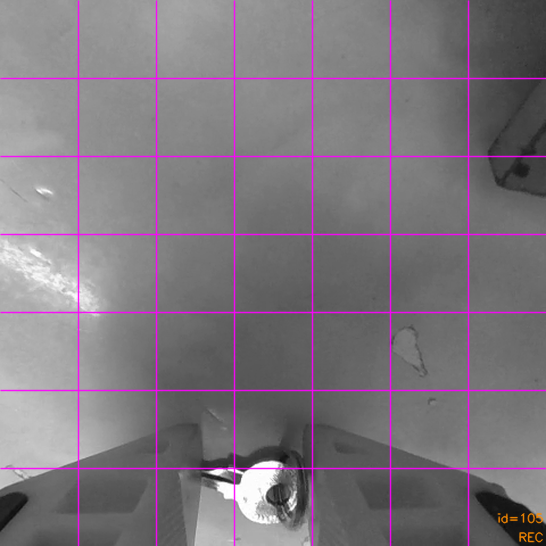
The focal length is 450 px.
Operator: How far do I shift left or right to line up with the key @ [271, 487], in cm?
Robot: Right: 0.4 cm.
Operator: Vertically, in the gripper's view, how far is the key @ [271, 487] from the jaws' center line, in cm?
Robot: Down: 1.0 cm.
